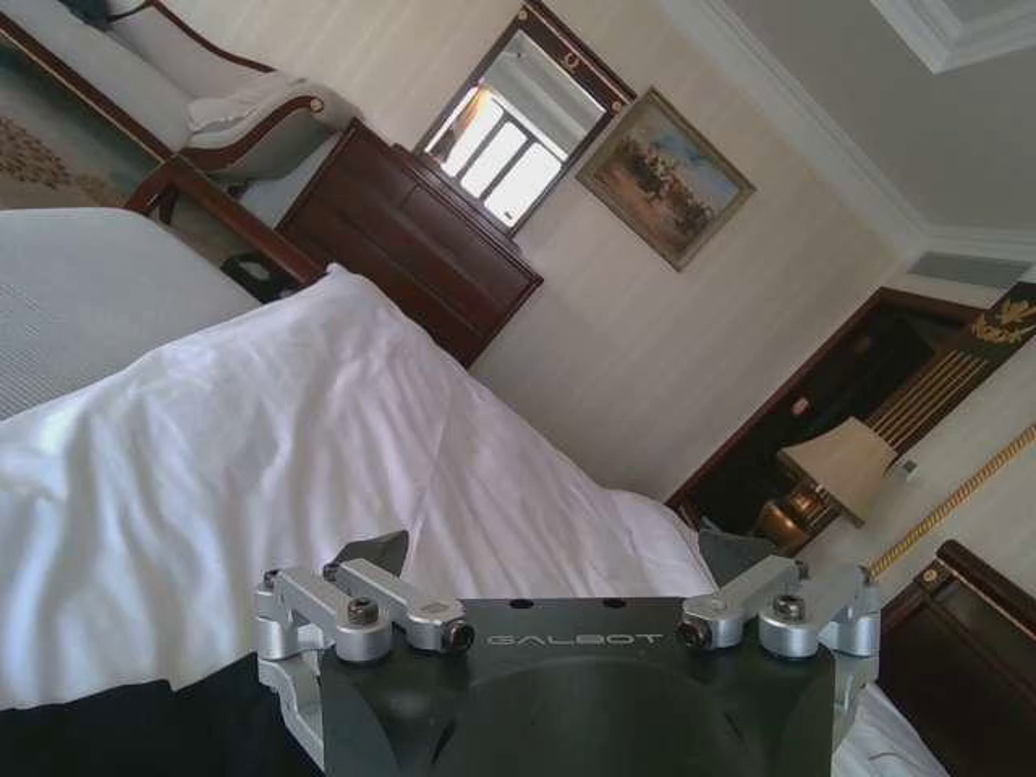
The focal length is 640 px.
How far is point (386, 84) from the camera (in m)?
3.299
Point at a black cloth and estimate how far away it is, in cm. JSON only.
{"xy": [217, 727], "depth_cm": 44.4}
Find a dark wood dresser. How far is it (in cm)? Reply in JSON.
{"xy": [376, 214], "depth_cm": 306.0}
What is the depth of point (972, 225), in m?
3.234
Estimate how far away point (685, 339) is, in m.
3.757
